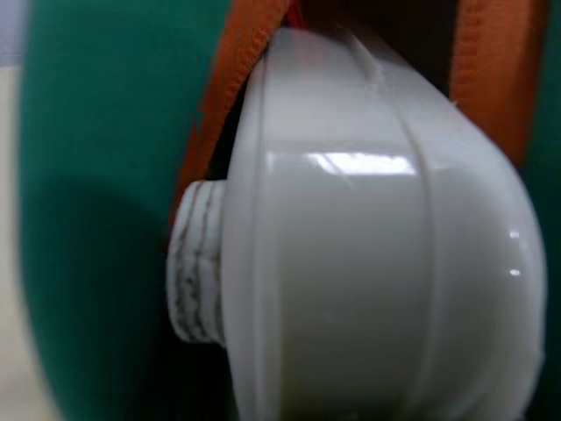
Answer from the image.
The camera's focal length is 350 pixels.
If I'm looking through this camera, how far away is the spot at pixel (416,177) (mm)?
52 mm
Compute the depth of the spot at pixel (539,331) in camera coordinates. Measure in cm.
5 cm
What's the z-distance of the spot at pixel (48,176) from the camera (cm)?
7 cm
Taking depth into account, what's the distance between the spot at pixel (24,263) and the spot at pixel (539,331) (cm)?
9 cm
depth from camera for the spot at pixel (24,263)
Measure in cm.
7 cm
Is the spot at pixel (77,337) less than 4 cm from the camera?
no
